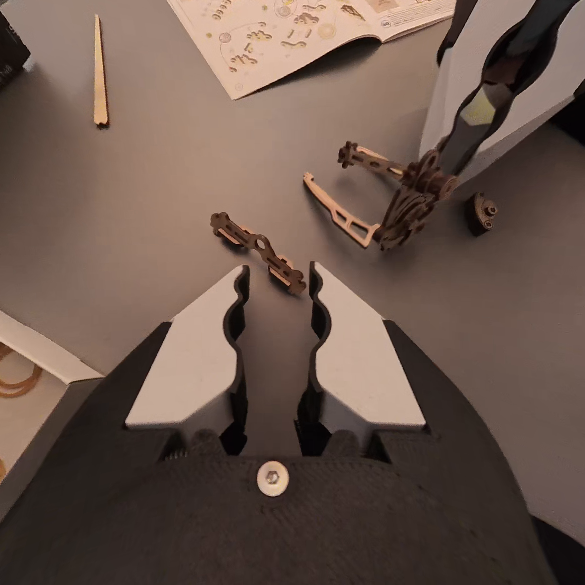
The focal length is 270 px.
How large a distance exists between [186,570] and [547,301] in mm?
261

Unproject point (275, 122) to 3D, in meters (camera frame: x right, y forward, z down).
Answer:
(-0.014, 0.209, -0.133)

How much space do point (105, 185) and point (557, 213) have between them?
342 millimetres

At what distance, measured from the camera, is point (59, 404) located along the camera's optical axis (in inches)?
4.71

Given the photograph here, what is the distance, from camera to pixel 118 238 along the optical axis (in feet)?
0.561

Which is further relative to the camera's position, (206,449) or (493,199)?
(493,199)

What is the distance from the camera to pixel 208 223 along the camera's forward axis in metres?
0.182

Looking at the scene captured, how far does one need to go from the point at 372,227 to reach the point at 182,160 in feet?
0.465

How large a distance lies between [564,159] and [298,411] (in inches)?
11.90

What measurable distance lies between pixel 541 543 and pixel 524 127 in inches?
8.79

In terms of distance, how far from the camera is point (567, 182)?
0.766ft

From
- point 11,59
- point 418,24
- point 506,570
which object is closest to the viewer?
point 506,570

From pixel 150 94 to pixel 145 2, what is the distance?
0.096 m

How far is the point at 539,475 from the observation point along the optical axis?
0.174 meters

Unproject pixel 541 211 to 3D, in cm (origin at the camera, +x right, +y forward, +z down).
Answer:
(19.7, 22.3, -6.5)

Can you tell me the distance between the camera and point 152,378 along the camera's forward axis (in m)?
0.073

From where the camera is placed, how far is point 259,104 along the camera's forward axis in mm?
211

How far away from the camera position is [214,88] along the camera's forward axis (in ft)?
0.684

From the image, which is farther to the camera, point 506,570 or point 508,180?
point 508,180

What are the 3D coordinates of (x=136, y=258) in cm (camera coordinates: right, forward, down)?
(-10.2, 16.9, -2.2)

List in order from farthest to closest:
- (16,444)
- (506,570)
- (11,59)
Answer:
(11,59) → (16,444) → (506,570)

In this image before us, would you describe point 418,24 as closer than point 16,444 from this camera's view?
No

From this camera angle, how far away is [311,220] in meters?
0.194
